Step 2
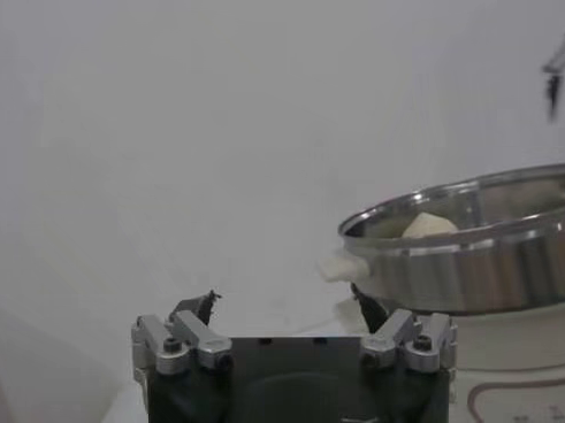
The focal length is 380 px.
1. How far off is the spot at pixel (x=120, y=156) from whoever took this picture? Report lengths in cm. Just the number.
63.7
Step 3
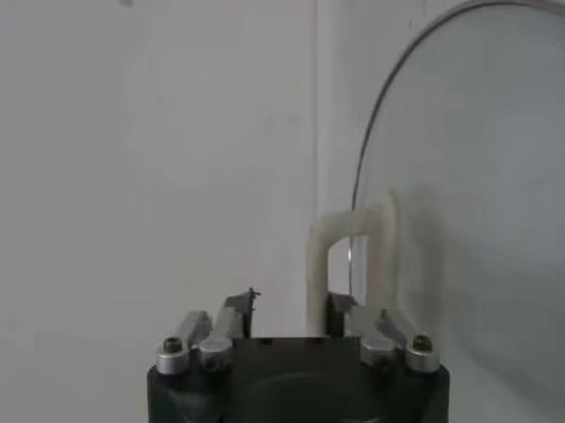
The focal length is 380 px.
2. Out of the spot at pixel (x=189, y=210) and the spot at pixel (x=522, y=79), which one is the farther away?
spot at pixel (x=189, y=210)
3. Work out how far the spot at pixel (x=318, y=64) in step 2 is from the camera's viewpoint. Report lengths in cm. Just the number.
67.8
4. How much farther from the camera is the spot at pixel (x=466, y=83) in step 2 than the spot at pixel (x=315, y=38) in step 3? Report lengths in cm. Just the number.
21.8
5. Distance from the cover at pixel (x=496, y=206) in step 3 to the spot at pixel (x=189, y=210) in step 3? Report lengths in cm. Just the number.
40.5
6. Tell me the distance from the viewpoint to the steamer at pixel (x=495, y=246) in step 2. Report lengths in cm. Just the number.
29.3
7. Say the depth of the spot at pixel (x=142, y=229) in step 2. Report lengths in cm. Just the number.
65.7
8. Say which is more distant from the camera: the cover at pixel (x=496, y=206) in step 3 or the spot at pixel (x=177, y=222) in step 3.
spot at pixel (x=177, y=222) in step 3
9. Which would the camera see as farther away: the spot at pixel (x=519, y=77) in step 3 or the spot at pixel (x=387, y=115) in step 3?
spot at pixel (x=387, y=115) in step 3
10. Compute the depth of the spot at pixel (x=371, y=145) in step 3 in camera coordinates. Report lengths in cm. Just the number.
31.6
